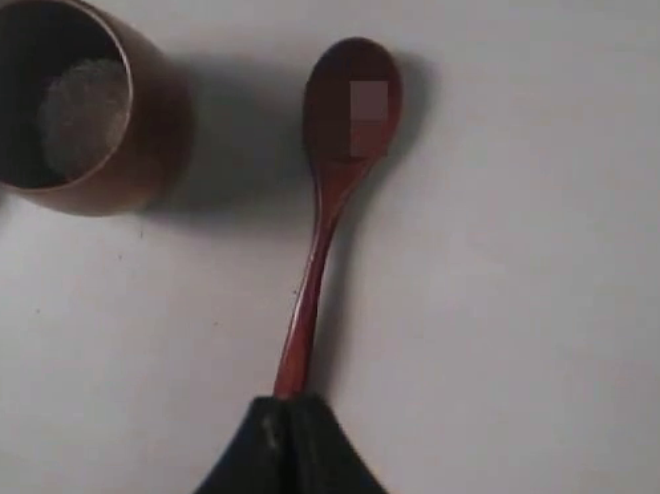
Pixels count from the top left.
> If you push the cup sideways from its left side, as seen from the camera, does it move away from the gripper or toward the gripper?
toward the gripper
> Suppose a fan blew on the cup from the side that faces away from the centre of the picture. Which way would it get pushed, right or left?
right
